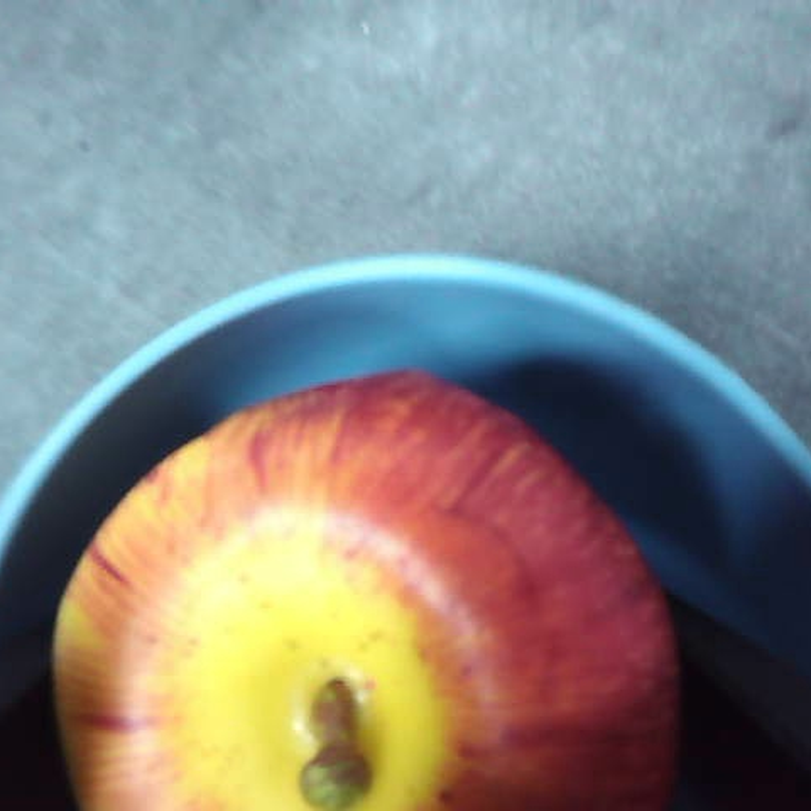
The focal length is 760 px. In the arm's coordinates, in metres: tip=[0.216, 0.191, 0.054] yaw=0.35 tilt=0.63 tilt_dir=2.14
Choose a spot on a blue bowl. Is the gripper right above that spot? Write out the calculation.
Blue bowl: pixel (247, 323)
Where the gripper would land: (382, 586)
Gap right in the image ≈ -0.017 m
Gap up in the image ≈ 0.038 m
Image right, in the arm's axes = (cos(yaw), sin(yaw)) = (cos(0.35), sin(0.35)) = (0.939, 0.343)
Image up, in the arm's axes = (-sin(yaw), cos(yaw)) = (-0.343, 0.939)
Move = gap right × image right + gap up × image up = -0.017 × (0.939, 0.343) + 0.038 × (-0.343, 0.939) = (-0.029, 0.030) m
Target = tip + move = (0.216, 0.191) + (-0.029, 0.030) = (0.187, 0.221) m
Length of the move = √((-0.029)² + 0.030²) = 0.042 m
Lined up (within 0.02 m)? 0.042 ≥ 0.02, so no
